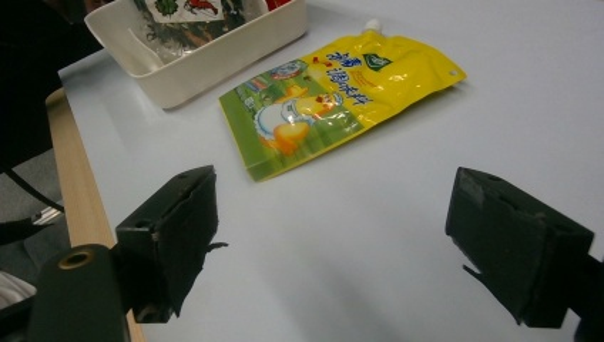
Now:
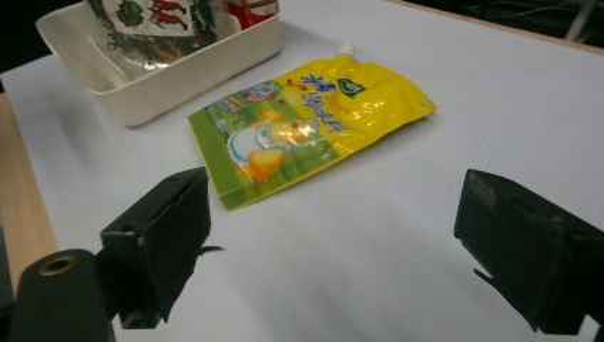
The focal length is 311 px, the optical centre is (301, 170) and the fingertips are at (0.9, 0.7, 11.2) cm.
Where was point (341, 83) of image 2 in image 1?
[366, 58]
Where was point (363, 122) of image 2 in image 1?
[388, 94]
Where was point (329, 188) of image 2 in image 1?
[353, 159]
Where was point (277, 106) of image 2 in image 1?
[302, 82]
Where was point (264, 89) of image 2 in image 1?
[290, 67]
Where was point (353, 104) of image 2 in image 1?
[379, 77]
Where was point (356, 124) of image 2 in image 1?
[381, 96]
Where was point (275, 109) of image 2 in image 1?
[300, 85]
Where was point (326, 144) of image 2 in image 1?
[351, 116]
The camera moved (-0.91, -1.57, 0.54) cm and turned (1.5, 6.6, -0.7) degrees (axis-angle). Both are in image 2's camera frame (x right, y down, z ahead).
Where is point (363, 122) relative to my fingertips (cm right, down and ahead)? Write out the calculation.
Same point in image 1: (388, 94)
Lens distortion: small
Corrected for the turn = (388, 94) rotated by (-1.5, -6.6, 0.7) degrees = (351, 105)
Disparity in y = 105 − 122 = -17 px
Pixels from centre = 105 − 170 = -65 px
Depth = (focal length × move down − pixels from centre × move ahead) ÷ disparity = (311 × (-1.57) − (-65) × 0.54) ÷ (-17) = (-488.27 − (-35.1)) ÷ (-17) = -453.17 ÷ (-17) = 26.7 cm
Right of the camera = (x − centre x) × depth ÷ focal length = (363 − 301) × 26.7 ÷ 311 = 5.3 cm
Down from the camera = (y − centre y) × depth ÷ focal length = (122 − 170) × 26.7 ÷ 311 = -4.1 cm
From the fingertips = (right, down, depth) − fingertips = (5.3, -4.1, 26.7) − (0.9, 0.7, 11.2) = (4.4, -4.8, 15.5) cm
Would closing now pinch that exact spot? no
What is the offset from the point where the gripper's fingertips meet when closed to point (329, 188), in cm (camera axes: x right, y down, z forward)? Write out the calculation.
Same point in image 1: (353, 159)
Lens distortion: small
Corrected for the turn = (353, 159) rotated by (-1.5, -6.6, 0.7) degrees = (317, 168)
Disparity in y = 168 − 188 = -20 px
Pixels from centre = 168 − 170 = -2 px
Depth = (focal length × move down − pixels from centre × move ahead) ÷ disparity = (311 × (-1.57) − (-2) × 0.54) ÷ (-20) = (-488.27 − (-1.08)) ÷ (-20) = -487.19 ÷ (-20) = 24.4 cm
Right of the camera = (x − centre x) × depth ÷ focal length = (329 − 301) × 24.4 ÷ 311 = 2.2 cm
Down from the camera = (y − centre y) × depth ÷ focal length = (188 − 170) × 24.4 ÷ 311 = 1.4 cm
From the fingertips = (right, down, depth) − fingertips = (2.2, 1.4, 24.4) − (0.9, 0.7, 11.2) = (1.3, 0.7, 13.2) cm
Would closing now pinch that exact spot? no
